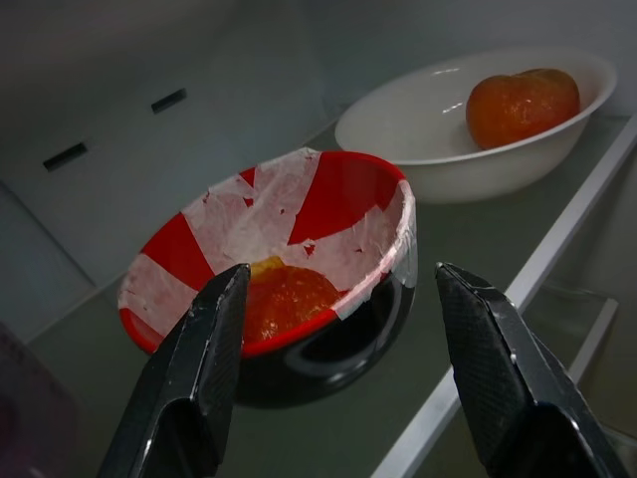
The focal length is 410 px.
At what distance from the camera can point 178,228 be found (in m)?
0.22

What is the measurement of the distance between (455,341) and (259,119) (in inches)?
15.50

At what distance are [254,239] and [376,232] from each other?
0.242 feet

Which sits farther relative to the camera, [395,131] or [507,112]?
[395,131]

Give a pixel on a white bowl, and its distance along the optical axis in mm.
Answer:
[408,124], 334 mm

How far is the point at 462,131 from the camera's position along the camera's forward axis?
314 millimetres

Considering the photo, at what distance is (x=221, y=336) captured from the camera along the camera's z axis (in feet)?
0.26

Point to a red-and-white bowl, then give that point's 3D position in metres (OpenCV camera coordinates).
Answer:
[343, 197], at (0.011, -0.022, 0.224)

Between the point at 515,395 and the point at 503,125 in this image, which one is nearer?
the point at 515,395

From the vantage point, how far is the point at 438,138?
12.76 inches

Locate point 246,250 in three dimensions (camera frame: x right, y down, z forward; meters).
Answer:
(-0.045, 0.007, 0.236)

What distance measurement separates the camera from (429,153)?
12.61 inches

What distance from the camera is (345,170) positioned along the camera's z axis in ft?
0.72

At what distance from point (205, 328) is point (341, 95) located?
0.43m

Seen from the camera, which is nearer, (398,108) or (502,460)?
(502,460)

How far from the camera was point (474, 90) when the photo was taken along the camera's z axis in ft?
0.86

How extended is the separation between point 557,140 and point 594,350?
217 millimetres

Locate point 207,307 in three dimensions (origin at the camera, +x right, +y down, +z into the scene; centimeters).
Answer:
(-2.4, 1.4, 8.4)

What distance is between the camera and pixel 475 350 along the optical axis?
0.08 metres
